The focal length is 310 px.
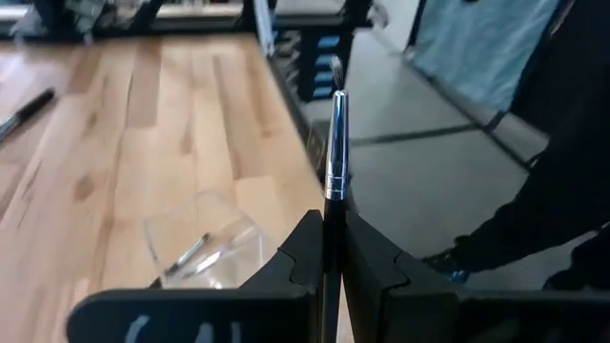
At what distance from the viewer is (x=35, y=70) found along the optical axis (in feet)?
1.596

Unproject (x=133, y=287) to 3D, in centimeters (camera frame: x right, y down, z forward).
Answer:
(-14.5, 9.5, 25.7)

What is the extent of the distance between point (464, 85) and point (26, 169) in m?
2.370

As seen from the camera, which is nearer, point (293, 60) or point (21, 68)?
point (21, 68)

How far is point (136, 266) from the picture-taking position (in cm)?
27.0

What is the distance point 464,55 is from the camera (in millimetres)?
2088

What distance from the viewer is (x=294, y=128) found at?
43.2 cm

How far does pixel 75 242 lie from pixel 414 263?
0.322m

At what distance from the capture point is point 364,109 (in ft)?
6.638

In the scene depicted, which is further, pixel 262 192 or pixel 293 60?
pixel 293 60

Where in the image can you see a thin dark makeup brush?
(335, 143)

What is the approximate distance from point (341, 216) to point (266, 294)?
0.064 meters

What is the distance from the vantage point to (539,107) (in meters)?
1.803

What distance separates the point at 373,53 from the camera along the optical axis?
2652mm

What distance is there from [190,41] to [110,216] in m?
0.433

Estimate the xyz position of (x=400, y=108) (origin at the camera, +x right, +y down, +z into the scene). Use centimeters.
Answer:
(62.8, -44.0, 206.7)

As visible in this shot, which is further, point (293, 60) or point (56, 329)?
point (293, 60)

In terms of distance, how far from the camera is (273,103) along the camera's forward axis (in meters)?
0.472

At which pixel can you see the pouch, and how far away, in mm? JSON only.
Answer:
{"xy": [196, 243], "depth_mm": 290}
